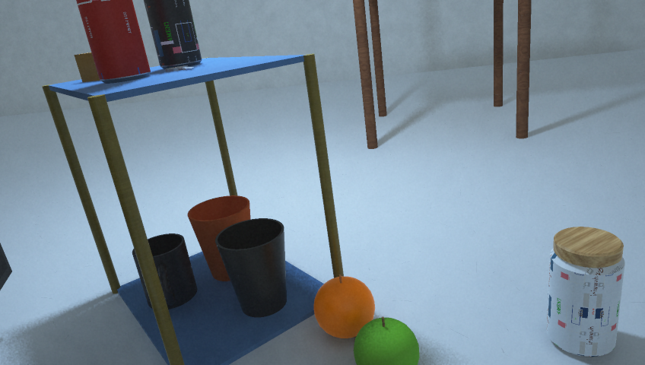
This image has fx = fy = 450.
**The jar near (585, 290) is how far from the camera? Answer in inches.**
About 16.7 inches

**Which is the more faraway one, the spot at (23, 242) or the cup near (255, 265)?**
The spot at (23, 242)

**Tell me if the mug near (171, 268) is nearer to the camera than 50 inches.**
Yes

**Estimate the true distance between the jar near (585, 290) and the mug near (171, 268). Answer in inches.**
About 19.1 inches

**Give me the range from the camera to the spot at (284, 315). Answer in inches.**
About 22.6 inches

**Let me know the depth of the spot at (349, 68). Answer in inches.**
About 98.7 inches

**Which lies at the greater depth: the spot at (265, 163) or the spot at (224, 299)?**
The spot at (265, 163)

